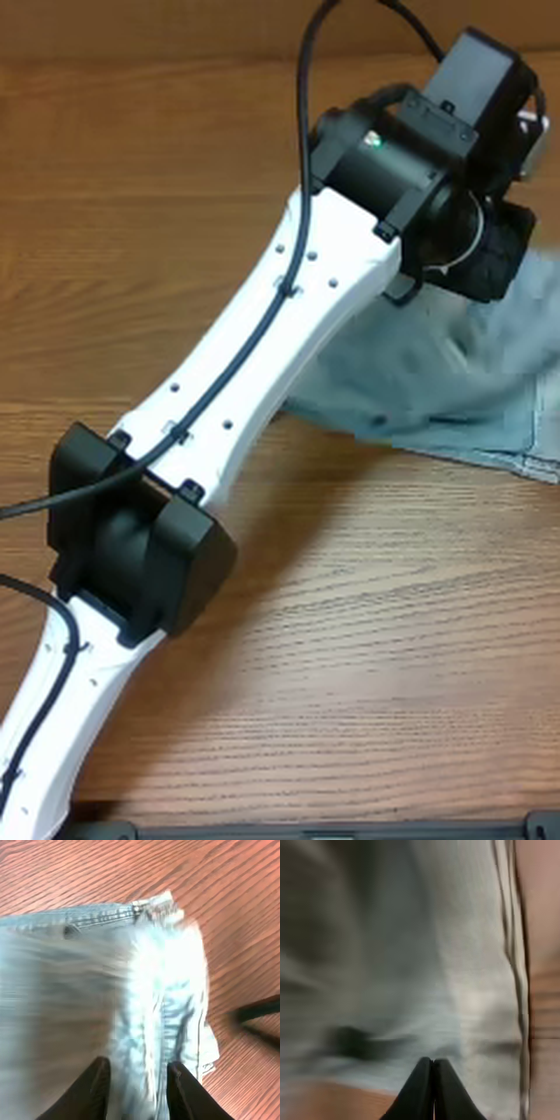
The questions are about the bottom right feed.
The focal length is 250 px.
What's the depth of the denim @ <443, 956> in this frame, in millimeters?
~161 mm.
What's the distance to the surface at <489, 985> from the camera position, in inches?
~5.7 in.
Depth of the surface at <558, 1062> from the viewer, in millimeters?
~135 mm.
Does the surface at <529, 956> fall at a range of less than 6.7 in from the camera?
Yes.
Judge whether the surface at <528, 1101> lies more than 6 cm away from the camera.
Yes.
